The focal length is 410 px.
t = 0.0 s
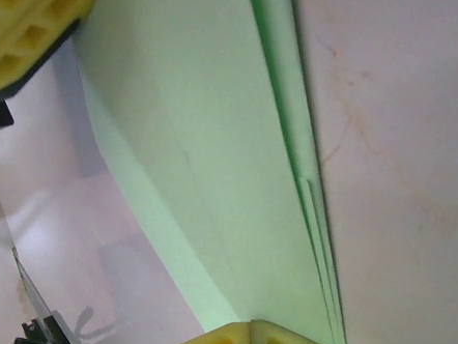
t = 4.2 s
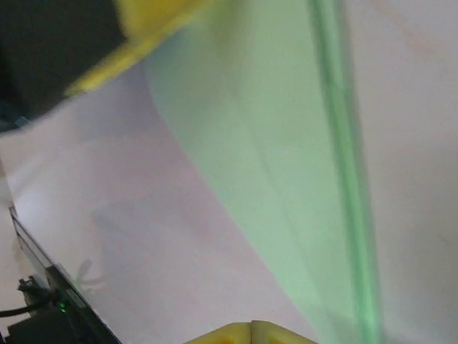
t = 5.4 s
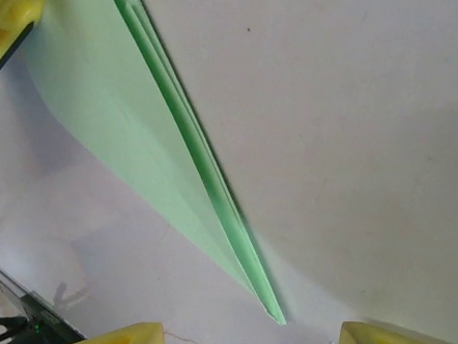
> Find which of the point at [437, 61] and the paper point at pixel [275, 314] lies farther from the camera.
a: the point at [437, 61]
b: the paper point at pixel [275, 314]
b: the paper point at pixel [275, 314]
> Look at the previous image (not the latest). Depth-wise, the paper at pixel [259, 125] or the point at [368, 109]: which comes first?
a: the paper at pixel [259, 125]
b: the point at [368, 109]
b: the point at [368, 109]
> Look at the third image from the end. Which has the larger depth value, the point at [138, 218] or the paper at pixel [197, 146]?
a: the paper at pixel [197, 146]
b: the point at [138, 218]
b: the point at [138, 218]
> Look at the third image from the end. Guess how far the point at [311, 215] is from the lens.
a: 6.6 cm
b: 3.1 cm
a: 6.6 cm
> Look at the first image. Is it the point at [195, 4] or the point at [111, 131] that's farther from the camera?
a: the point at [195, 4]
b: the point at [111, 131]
b: the point at [111, 131]
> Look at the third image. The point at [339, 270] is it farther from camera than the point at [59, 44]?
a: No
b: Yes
a: No
